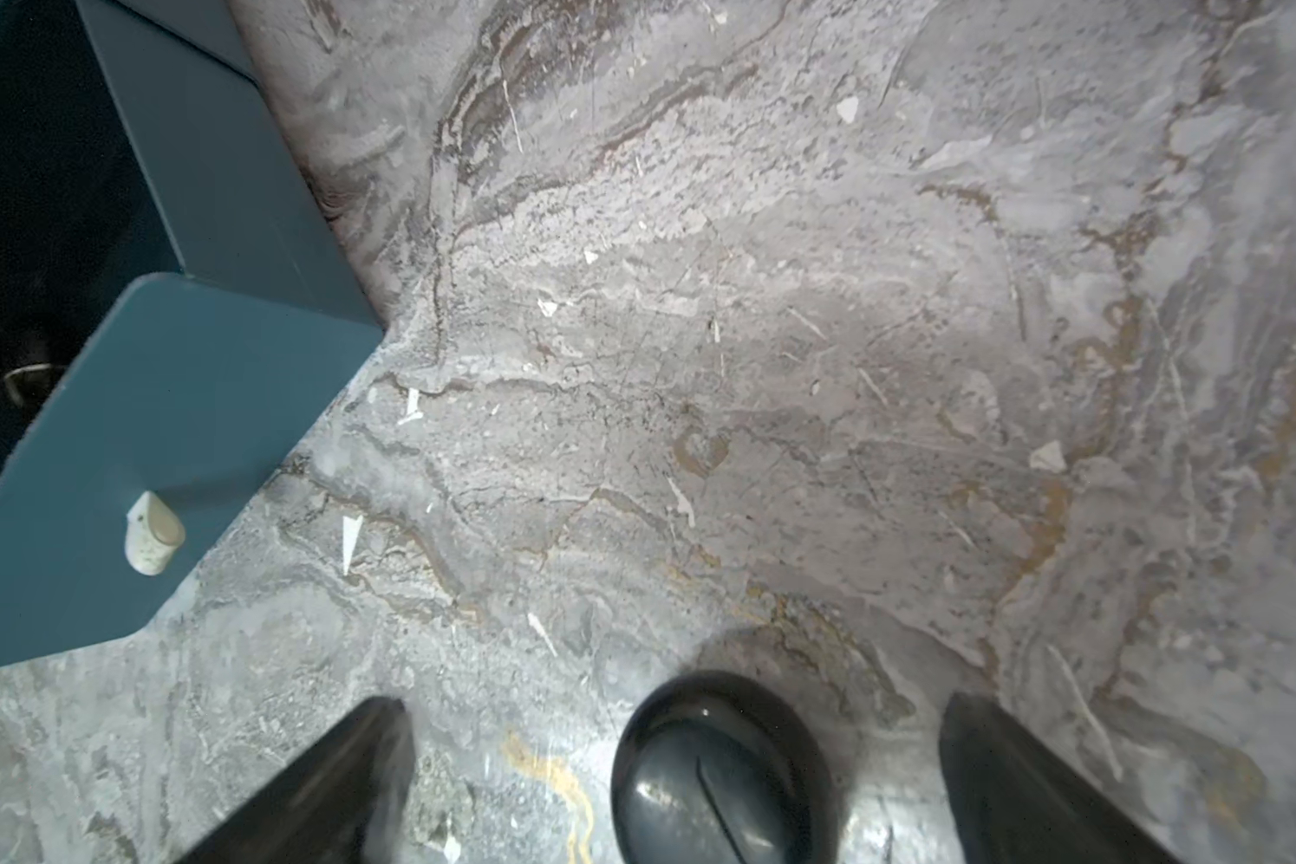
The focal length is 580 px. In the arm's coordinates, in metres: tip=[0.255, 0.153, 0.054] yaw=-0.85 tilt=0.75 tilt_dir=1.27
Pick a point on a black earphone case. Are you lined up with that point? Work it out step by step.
Black earphone case: pixel (726, 795)
Spot straight below the gripper: (770, 658)
Offset right in the image ≈ -0.004 m
Offset up in the image ≈ -0.021 m
Image right, in the arm's axes = (cos(yaw), sin(yaw)) = (cos(-0.85), sin(-0.85)) = (0.660, -0.751)
Image up, in the arm's axes = (-sin(yaw), cos(yaw)) = (0.751, 0.660)
Move = offset right × image right + offset up × image up = -0.004 × (0.660, -0.751) + (-0.021) × (0.751, 0.660) = (-0.018, -0.011) m
New position = tip + move = (0.255, 0.153) + (-0.018, -0.011) = (0.237, 0.142) m
Length of the move = √((-0.018)² + (-0.011)²) = 0.021 m
Lined up (within 0.02 m)? 0.021 ≥ 0.02, so no
